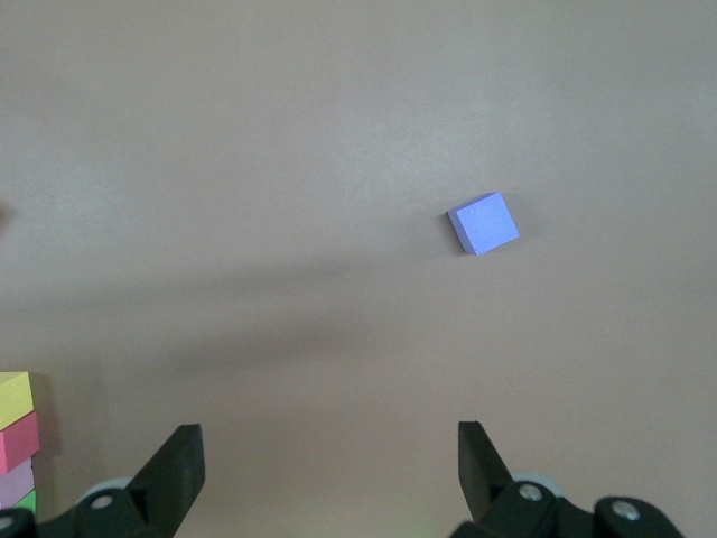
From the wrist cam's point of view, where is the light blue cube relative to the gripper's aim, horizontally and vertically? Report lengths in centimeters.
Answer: 16.5 centimeters to the right, 7.3 centimeters up.
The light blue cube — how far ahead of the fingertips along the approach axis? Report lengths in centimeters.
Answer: About 37.7 centimeters.
